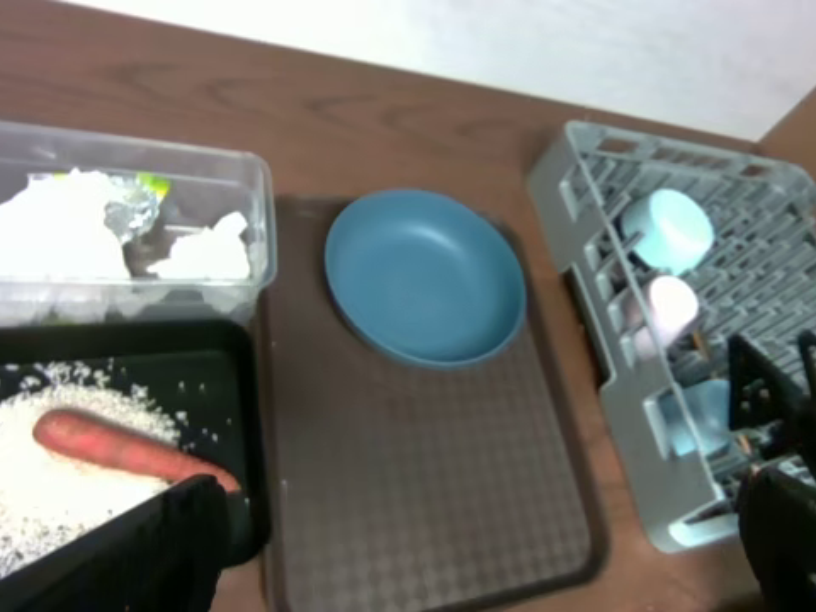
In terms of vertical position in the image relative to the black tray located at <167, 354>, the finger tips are further down.
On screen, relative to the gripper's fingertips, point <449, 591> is lower.
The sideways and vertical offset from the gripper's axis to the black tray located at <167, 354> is 25 centimeters to the left and 16 centimeters down.
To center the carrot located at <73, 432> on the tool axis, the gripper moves 27 centimeters to the left and 16 centimeters down.
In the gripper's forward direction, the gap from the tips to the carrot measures 22 centimeters.
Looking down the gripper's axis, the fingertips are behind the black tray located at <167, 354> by 31 centimeters.
